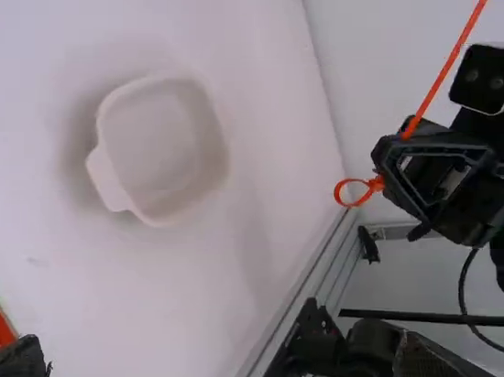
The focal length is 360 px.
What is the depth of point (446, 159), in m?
0.251
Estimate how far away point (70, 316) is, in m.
0.320
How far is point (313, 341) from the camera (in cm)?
52.6
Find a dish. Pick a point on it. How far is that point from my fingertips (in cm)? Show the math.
Where the fingertips would meet: pixel (220, 352), depth ~ 9.5 cm
Dish: pixel (158, 151), depth ~ 42.0 cm
Forward = object depth - fingertip depth = 42.0 - 9.5 = 32.5 cm
Right of the fingertips ~ -7.2 cm
Down from the fingertips ~ -11.9 cm
Total distance = sqrt(forward**2 + right**2 + down**2) = sqrt(32.5**2 + (-7.2)**2 + (-11.9)**2) = 35.4 cm
